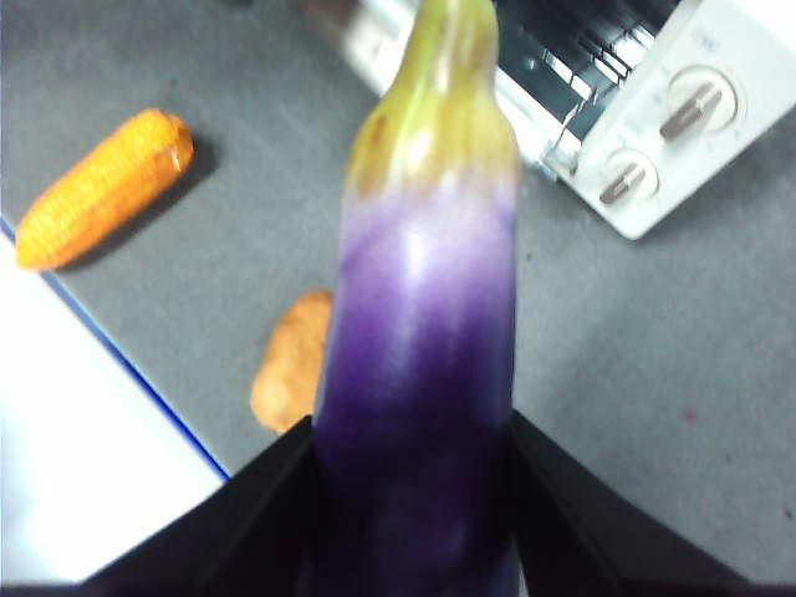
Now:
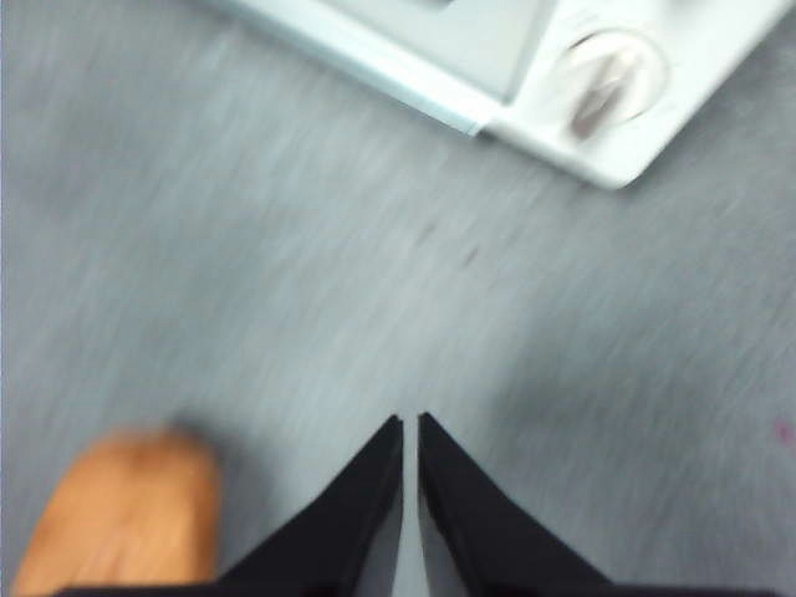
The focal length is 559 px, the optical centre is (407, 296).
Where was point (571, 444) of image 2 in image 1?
[556, 382]
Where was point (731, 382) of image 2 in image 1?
[667, 377]
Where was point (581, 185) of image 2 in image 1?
[609, 232]
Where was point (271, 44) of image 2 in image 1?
hidden
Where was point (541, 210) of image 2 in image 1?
[579, 242]
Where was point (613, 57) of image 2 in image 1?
[634, 167]
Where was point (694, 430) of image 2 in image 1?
[634, 397]
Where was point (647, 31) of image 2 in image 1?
[655, 159]
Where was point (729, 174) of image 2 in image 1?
[711, 251]
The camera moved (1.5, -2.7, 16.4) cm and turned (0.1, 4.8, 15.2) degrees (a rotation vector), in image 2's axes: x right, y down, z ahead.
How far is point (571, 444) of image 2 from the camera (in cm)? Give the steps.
Match in image 1: (556, 382)
Lens distortion: small
With the camera's turn undone = (556, 382) rotated by (-0.1, -4.8, -15.2) degrees = (524, 346)
Parallax in y = 346 − 444 = -98 px
Pixels from centre = 346 − 296 = 50 px
Depth = (focal length × move down − pixels from centre × move ahead) ÷ parallax = (559 × (-2.7) − 50 × 16.4) ÷ (-98) = (-1509.3 − 820) ÷ (-98) = -2329.3 ÷ (-98) = 23.8 cm
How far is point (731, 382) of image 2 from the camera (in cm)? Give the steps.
Match in image 1: (667, 377)
Lens distortion: small
With the camera's turn undone = (667, 377) rotated by (-0.1, -4.8, -15.2) degrees = (624, 313)
Parallax in x = 624 − 731 = -107 px
Pixels from centre = 624 − 407 = 217 px
Depth = (focal length × move right − pixels from centre × move ahead) ÷ parallax = (559 × 1.5 − 217 × 16.4) ÷ (-107) = (838.5 − 3558.8) ÷ (-107) = -2720.3 ÷ (-107) = 25.4 cm
